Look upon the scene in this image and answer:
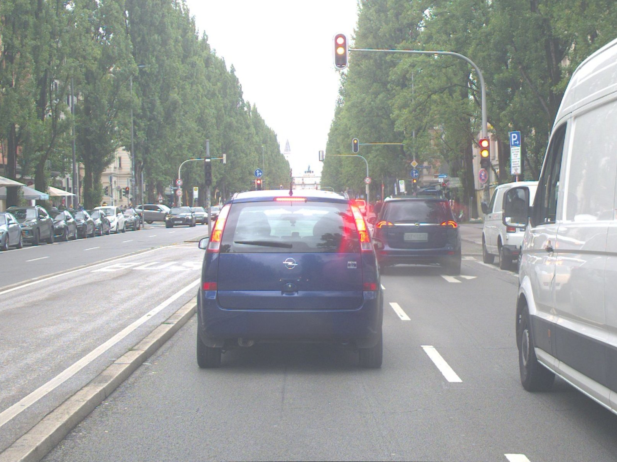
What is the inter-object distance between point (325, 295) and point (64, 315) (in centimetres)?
554

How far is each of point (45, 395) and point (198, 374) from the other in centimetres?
218

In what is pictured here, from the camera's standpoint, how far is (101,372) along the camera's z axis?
10.8 meters

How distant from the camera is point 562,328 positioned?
9027 millimetres

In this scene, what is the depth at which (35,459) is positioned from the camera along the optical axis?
728 cm

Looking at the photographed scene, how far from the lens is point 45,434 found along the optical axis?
801 cm

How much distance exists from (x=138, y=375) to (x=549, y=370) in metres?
3.45

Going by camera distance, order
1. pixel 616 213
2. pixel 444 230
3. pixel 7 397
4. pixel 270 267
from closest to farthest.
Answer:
1. pixel 616 213
2. pixel 7 397
3. pixel 270 267
4. pixel 444 230

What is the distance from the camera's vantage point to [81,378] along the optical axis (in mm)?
10354

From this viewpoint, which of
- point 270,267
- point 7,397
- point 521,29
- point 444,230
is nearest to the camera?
point 7,397

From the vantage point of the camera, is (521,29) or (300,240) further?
(521,29)

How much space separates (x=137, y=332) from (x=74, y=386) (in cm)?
410

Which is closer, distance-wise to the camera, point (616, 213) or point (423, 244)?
point (616, 213)

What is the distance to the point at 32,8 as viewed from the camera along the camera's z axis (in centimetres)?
6842

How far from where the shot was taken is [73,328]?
47.6ft

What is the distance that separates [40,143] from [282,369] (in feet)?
212

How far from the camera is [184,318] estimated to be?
15850mm

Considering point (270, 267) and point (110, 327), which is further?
point (110, 327)

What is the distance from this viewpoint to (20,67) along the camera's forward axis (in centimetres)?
7357

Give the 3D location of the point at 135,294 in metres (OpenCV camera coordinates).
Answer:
(-2.57, 0.94, 19.63)

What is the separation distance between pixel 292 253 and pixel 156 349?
1975mm

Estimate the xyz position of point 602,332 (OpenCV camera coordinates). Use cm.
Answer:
(177, 61, 792)

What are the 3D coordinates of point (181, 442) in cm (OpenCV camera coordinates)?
(-78, 130, 818)
